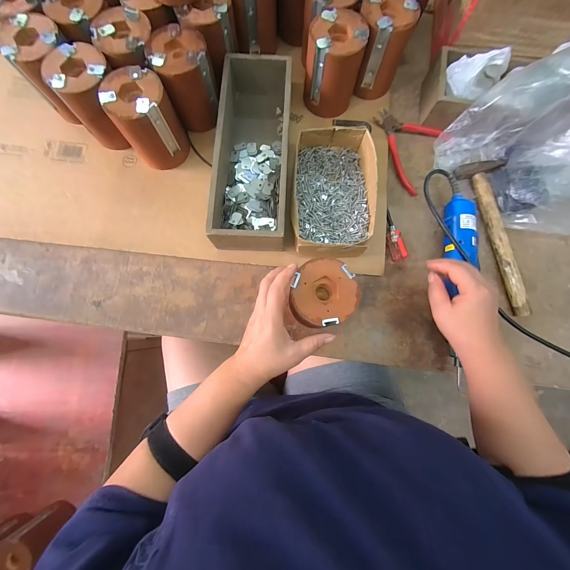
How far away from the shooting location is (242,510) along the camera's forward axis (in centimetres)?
14.8

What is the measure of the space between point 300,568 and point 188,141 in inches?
19.54

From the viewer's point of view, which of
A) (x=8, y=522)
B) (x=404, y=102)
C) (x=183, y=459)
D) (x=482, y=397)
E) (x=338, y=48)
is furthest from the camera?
(x=8, y=522)

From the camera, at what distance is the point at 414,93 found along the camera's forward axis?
46.1cm

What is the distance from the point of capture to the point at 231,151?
1.350 feet

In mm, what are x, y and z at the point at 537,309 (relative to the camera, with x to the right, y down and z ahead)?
(376, 36, 386)

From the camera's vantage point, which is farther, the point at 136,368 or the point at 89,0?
the point at 136,368

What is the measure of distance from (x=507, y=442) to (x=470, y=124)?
0.427 m

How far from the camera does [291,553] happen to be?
125 mm

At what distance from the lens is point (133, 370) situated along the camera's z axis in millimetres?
638

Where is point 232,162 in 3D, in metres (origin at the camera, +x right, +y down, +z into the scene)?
(-0.083, -0.192, 0.408)

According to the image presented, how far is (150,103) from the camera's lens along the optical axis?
32.0cm

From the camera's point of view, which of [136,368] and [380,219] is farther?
[136,368]

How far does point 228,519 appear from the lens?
0.145 meters

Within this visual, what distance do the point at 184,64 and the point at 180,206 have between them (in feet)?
0.592

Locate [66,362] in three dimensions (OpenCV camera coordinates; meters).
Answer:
(-0.506, 0.179, 0.600)

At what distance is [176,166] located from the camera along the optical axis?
41.4cm

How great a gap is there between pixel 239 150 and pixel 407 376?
985 mm

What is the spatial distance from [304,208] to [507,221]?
31.8 cm

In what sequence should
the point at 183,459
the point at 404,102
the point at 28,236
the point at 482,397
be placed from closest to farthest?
the point at 183,459, the point at 482,397, the point at 28,236, the point at 404,102

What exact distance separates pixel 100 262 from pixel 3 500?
1.904 ft

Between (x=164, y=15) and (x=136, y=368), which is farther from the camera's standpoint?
(x=136, y=368)

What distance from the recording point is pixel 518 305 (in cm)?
37.4
